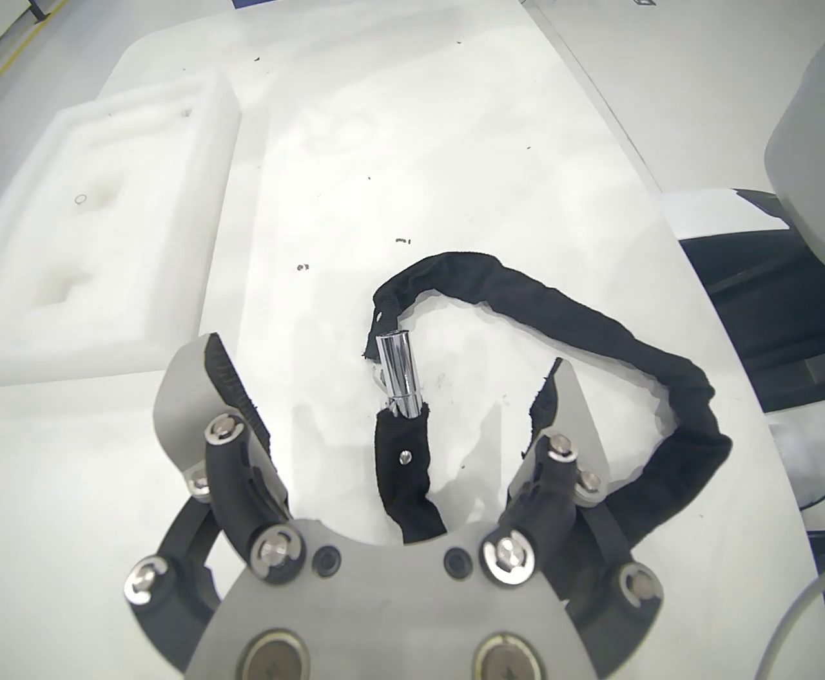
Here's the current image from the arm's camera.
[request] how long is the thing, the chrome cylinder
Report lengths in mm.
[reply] Looks like 46mm.
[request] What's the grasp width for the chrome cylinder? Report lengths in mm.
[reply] The chrome cylinder: about 18mm.
